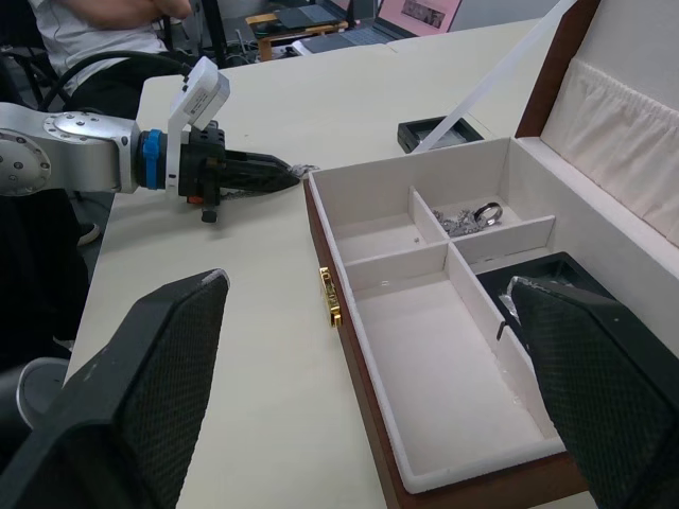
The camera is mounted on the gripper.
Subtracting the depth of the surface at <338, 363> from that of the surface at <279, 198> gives 13.5 cm.
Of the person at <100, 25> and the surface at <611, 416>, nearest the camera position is the surface at <611, 416>.
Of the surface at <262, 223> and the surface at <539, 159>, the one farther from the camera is the surface at <262, 223>.
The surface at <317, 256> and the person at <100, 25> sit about 127.6 cm from each other.
